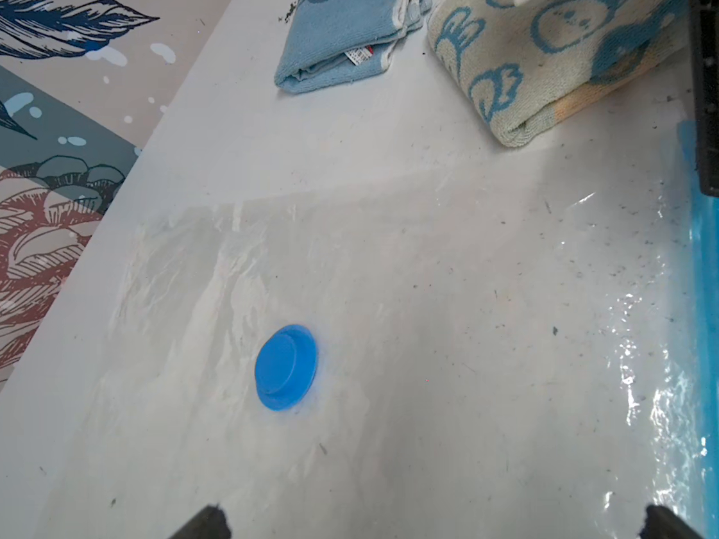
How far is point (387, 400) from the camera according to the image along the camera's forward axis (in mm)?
252

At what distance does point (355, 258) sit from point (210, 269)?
0.154 meters

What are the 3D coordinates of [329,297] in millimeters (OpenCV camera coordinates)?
(-18, 18, 308)

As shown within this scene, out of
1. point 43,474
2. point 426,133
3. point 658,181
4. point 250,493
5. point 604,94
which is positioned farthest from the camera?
point 43,474

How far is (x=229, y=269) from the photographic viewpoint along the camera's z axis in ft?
1.259

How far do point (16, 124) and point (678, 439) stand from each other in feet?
2.088

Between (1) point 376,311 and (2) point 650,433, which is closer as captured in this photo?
(2) point 650,433

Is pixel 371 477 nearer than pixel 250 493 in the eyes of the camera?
Yes

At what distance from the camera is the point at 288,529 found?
258 mm

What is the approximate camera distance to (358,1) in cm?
38.5

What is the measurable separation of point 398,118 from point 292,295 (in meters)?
0.150

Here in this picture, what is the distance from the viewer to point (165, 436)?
13.79 inches

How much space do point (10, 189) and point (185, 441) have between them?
0.361 metres

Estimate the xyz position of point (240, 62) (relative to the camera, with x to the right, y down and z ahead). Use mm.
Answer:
(-127, -217, 518)

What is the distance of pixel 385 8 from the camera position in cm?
35.9

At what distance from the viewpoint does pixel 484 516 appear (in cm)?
19.7

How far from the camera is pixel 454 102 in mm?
310

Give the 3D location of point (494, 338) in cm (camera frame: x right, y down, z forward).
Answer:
(7.5, 3.5, 22.7)

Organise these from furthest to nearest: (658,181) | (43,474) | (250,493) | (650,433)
1. (43,474)
2. (250,493)
3. (658,181)
4. (650,433)

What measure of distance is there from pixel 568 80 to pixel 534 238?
0.282 ft

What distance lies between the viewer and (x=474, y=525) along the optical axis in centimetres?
19.9

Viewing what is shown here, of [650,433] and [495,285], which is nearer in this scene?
[650,433]

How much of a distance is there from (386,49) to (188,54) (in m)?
0.355
